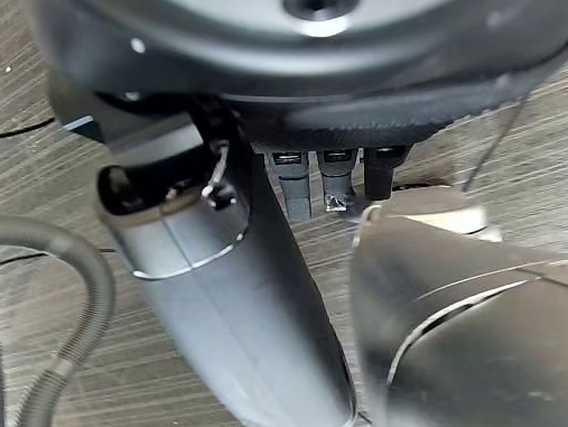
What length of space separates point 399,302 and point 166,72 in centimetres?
15.5

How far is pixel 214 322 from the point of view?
72 millimetres

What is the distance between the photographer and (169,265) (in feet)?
0.211

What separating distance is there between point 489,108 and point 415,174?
56.6 cm

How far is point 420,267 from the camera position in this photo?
18.5 centimetres

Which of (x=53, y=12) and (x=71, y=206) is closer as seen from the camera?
(x=53, y=12)

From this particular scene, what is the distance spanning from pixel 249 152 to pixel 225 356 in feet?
0.154

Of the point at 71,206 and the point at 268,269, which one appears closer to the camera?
the point at 268,269

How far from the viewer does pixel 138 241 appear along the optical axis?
62mm

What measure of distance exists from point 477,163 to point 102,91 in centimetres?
62.3

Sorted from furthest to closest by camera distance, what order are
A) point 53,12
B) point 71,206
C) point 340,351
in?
1. point 71,206
2. point 340,351
3. point 53,12

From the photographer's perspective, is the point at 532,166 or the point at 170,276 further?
the point at 532,166

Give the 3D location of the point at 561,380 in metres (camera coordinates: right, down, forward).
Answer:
(0.079, 0.047, 0.089)

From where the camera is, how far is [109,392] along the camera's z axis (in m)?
0.884

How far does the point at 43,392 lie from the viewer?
484 millimetres

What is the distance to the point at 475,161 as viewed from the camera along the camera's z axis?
0.567 meters

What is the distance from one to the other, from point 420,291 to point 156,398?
892mm

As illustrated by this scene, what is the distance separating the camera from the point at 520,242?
1.819ft

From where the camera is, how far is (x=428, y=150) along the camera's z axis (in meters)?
0.587

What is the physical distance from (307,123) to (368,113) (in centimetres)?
1.2

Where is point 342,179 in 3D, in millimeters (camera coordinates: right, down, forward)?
(25, -14, 146)

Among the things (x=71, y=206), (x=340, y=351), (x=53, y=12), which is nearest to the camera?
(x=53, y=12)

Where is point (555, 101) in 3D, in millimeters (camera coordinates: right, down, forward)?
(421, -173, 524)
